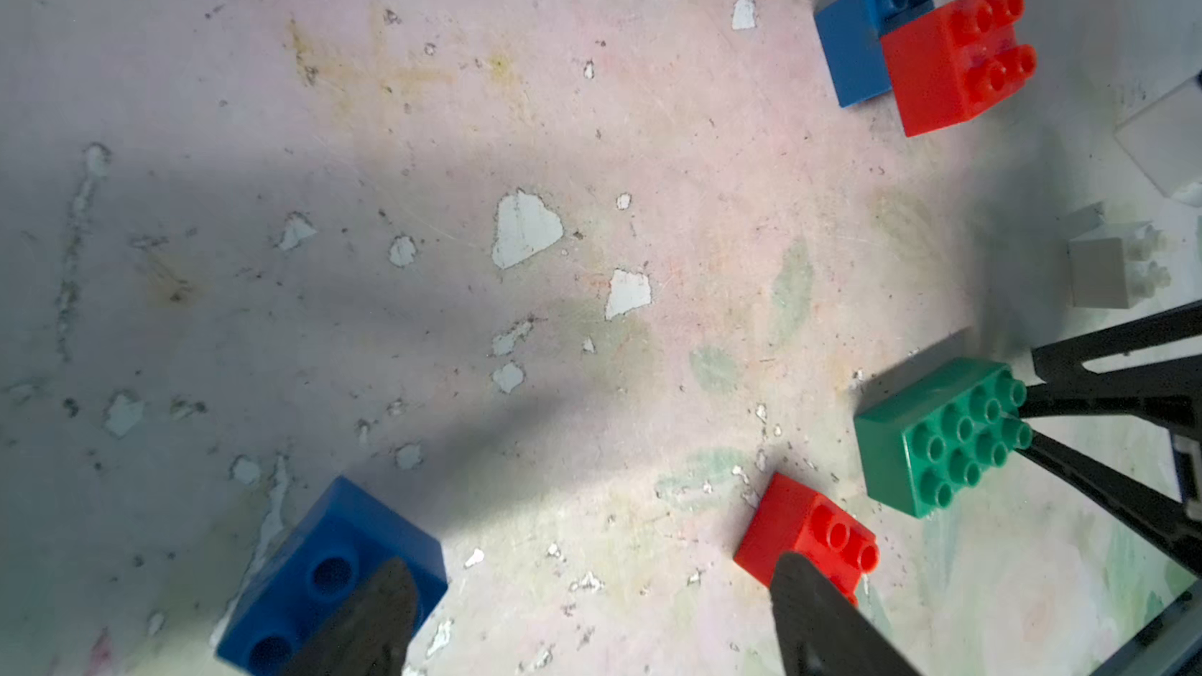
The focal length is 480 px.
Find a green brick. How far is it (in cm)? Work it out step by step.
Pixel: (944, 431)
Edges: (866, 482), (1025, 388)
Apparent size = √((1025 − 866)² + (482 − 388)²) = 185 px
Physical size ≈ 6.8 cm
Distance from the camera = focal length × physical size ÷ apparent size = 480 × 6.8 ÷ 185 = 17.6 cm
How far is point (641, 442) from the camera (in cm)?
14.4
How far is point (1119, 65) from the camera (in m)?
0.241
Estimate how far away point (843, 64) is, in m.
0.163
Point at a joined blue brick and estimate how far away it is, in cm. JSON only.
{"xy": [891, 0], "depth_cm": 15.2}
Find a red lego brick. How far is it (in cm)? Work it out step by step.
Pixel: (958, 60)
Edges: (938, 8), (985, 109)
Apparent size = √((985 − 938)² + (109 − 8)²) = 111 px
Physical size ≈ 3.1 cm
Distance from the camera = focal length × physical size ÷ apparent size = 480 × 3.1 ÷ 111 = 13.4 cm
